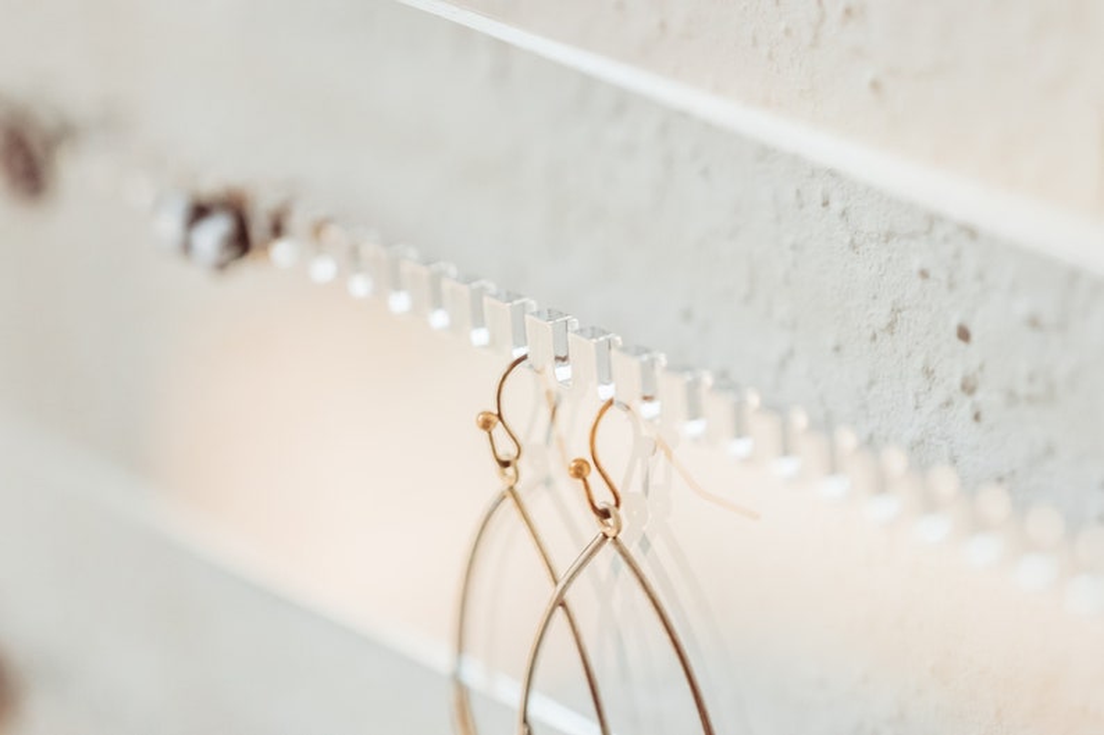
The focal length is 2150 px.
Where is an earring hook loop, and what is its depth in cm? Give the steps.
Position in the image: (501, 420)
Edges: (506, 367), (506, 482)
Size in pixels = 482 - 367 = 115 px
Physical size ≈ 1.7 cm
Depth = focal length * physical size / size in pixels = 2150 * 1.7 / 115 = 31.8 cm
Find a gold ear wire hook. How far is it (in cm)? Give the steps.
Position in the image: (584, 471)
Edges: (598, 409), (599, 520)
Size in pixels = sqrt((599 - 598)^2 + (520 - 409)^2) = 111 px
Physical size ≈ 1.5 cm
Depth = focal length * physical size / size in pixels = 2150 * 1.5 / 111 = 29.1 cm
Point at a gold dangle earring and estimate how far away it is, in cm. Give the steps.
Position in the image: (538, 545)
Edges: (474, 734), (508, 367)
Size in pixels = sqrt((508 - 474)^2 + (734 - 367)^2) = 369 px
Physical size ≈ 5.4 cm
Depth = focal length * physical size / size in pixels = 2150 * 5.4 / 369 = 31.5 cm
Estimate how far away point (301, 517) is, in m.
0.388
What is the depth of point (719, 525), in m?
0.301
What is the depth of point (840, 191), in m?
0.276
